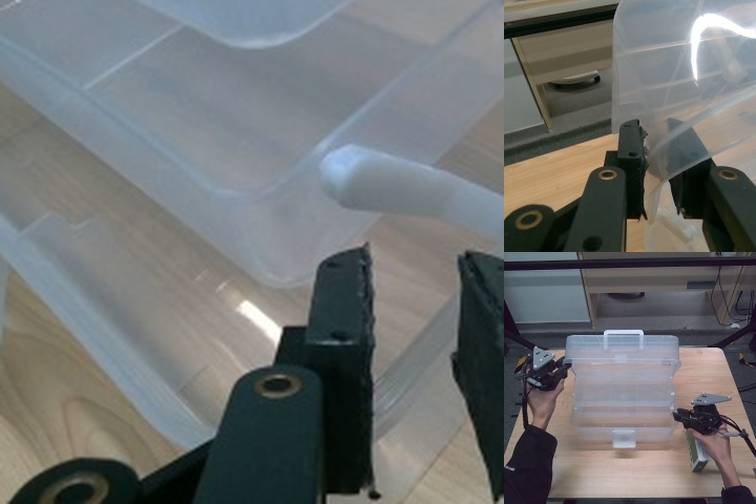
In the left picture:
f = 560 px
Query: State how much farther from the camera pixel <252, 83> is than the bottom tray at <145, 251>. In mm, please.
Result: Around 55 mm deeper.
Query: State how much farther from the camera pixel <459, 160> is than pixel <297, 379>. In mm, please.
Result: Around 191 mm deeper.
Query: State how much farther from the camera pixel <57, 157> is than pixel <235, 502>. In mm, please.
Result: Around 292 mm deeper.
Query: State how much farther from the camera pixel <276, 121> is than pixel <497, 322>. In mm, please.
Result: Around 236 mm deeper.
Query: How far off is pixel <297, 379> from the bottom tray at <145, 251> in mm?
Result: Straight line: 218 mm.
